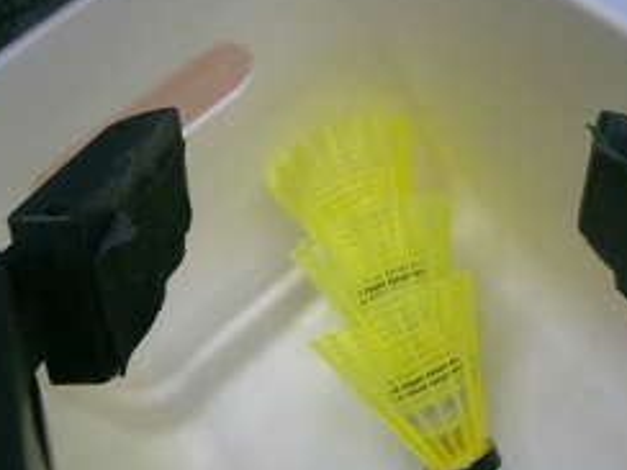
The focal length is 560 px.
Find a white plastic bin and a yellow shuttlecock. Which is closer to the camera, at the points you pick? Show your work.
White plastic bin: pixel (386, 16), depth ≈ 18.0 cm
Yellow shuttlecock: pixel (345, 168), depth ≈ 21.8 cm
Depths: 18.0 < 21.8
Closer to the camera: white plastic bin
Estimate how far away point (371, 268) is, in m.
0.205
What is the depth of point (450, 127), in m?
0.214
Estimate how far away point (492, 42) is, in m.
0.155
